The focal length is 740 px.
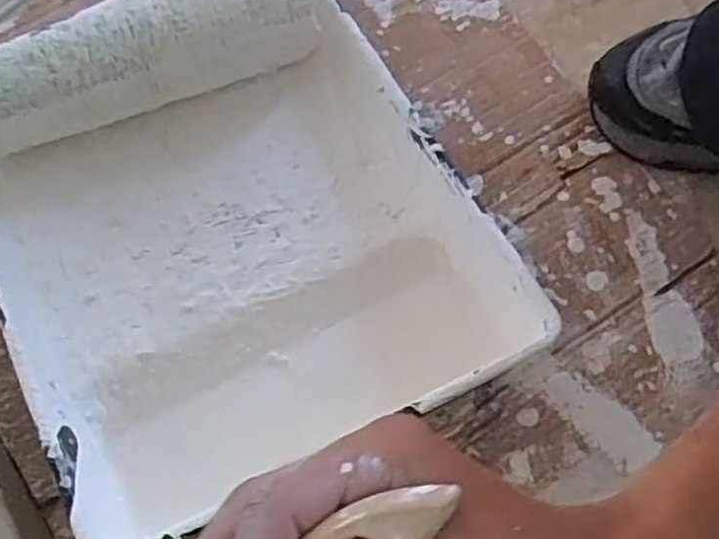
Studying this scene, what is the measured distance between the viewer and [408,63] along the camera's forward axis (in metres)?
0.556

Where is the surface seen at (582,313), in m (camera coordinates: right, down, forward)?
(0.146, 0.030, 0.495)

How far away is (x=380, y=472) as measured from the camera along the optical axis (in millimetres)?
205

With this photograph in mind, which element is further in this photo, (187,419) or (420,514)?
(187,419)

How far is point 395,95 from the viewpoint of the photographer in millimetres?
476

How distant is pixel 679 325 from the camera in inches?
19.37

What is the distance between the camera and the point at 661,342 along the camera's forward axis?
48.8 cm

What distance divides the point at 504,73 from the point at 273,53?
17.3 centimetres

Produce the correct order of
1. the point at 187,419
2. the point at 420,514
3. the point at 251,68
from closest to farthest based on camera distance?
the point at 420,514
the point at 187,419
the point at 251,68

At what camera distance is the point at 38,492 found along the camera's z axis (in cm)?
43.5

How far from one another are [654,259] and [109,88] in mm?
372

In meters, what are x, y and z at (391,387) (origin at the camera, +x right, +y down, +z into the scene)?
(0.020, 0.077, 0.476)

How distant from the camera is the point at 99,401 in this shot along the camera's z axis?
439 mm

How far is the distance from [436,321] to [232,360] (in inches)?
5.23

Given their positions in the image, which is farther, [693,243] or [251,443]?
[693,243]

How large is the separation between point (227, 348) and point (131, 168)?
140mm

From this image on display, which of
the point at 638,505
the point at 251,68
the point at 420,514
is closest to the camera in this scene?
the point at 420,514

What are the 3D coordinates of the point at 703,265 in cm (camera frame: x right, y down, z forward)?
(23.0, -0.2, 51.0)

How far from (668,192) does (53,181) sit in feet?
1.372

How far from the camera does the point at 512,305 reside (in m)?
0.435

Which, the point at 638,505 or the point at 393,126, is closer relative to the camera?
the point at 638,505

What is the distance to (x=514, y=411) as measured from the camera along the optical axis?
47.0 centimetres

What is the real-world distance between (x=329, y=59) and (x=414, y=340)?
19.4cm
